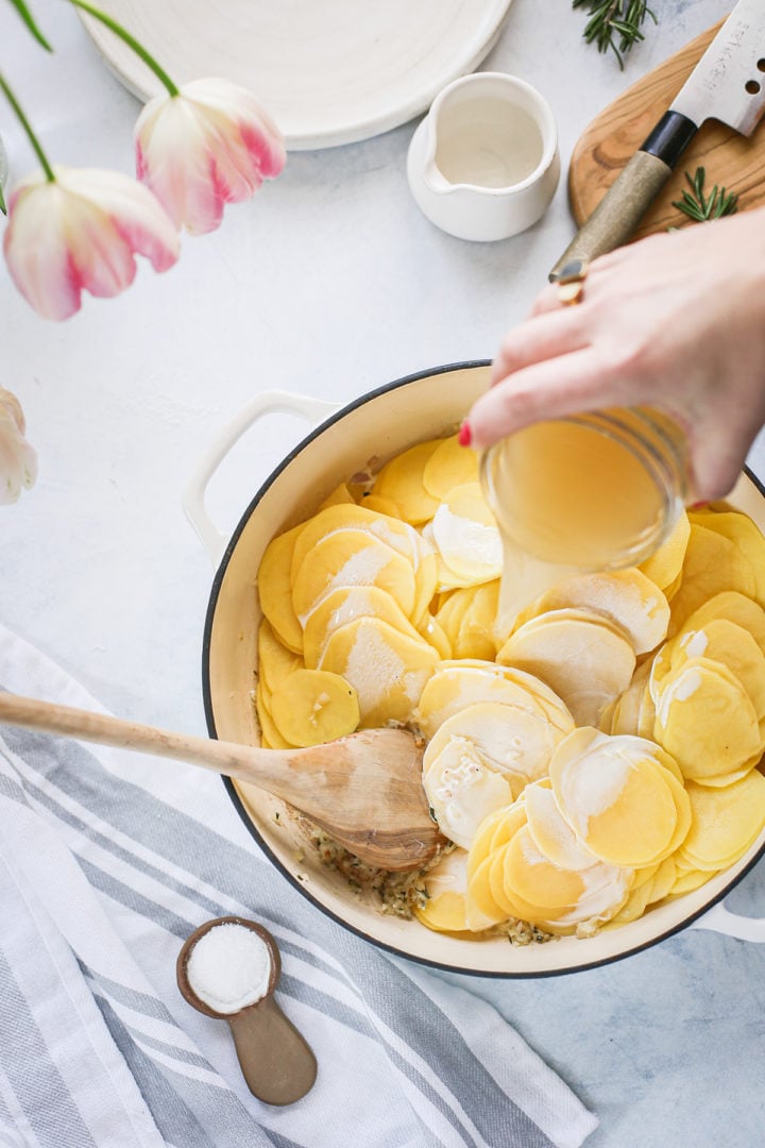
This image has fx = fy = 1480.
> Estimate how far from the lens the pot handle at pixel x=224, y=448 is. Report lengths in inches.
27.3
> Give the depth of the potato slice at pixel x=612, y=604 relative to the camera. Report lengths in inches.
27.4
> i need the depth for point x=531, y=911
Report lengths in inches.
26.7
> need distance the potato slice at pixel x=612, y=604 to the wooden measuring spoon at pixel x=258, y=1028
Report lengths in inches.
11.1
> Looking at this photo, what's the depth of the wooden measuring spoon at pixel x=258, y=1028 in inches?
29.6
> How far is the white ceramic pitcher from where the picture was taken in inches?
31.0
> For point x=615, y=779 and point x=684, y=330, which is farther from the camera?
point x=615, y=779
